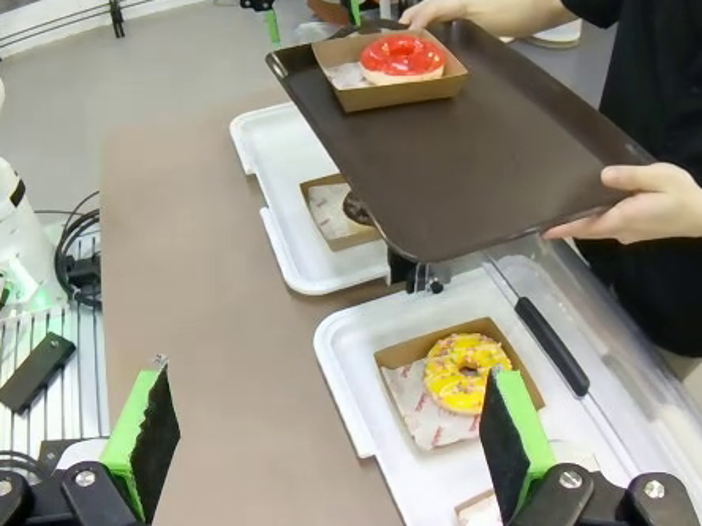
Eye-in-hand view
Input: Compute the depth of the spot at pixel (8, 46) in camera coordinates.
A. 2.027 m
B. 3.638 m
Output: B. 3.638 m
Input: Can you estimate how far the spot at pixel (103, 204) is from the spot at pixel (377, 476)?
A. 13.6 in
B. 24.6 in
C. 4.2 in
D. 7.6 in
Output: B. 24.6 in
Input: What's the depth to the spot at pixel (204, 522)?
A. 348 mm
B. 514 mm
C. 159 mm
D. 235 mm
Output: B. 514 mm
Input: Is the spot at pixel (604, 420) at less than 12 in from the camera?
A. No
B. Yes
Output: A. No
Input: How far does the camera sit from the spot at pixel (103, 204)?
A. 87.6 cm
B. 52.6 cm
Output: A. 87.6 cm
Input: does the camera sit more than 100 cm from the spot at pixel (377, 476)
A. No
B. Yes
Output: A. No
